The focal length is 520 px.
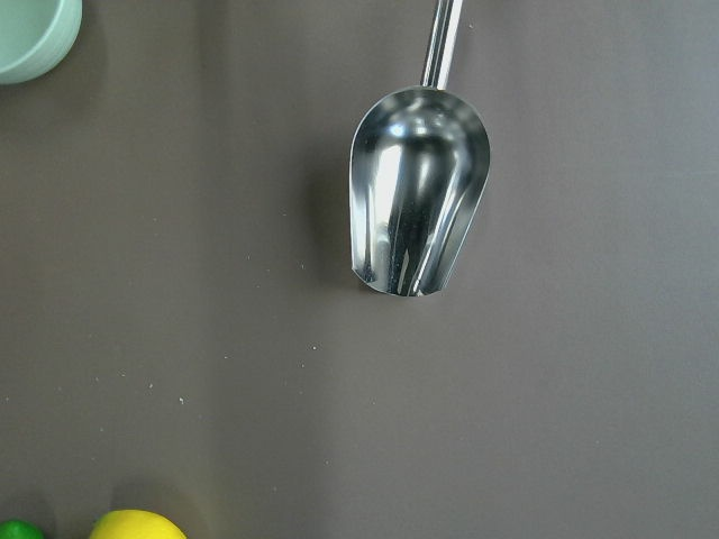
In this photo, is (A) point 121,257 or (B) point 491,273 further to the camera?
(A) point 121,257

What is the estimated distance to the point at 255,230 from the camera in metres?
0.406

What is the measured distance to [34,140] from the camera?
1.404ft

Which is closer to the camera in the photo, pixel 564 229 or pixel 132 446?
pixel 564 229

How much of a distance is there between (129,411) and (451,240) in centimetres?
28.3

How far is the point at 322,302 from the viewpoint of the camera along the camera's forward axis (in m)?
0.399

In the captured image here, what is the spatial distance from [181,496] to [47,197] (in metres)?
0.264

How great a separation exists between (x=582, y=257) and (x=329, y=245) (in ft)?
0.616

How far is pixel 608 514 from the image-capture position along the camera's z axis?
37.1 cm

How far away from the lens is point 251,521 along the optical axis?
39.6 cm

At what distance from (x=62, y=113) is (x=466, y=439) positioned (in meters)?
0.414

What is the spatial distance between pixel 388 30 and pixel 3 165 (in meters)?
0.334

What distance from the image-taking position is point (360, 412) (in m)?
0.392

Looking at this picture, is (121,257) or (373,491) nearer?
(373,491)

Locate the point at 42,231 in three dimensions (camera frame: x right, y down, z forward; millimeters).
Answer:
(-260, -29, 424)

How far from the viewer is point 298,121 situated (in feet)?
1.336

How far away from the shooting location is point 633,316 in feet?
1.232

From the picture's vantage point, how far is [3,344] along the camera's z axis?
0.422m

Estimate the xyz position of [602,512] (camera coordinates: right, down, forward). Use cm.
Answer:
(17.3, 17.6, 37.1)

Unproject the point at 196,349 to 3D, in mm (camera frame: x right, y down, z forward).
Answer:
(-129, 64, 407)

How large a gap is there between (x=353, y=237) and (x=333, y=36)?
0.164m
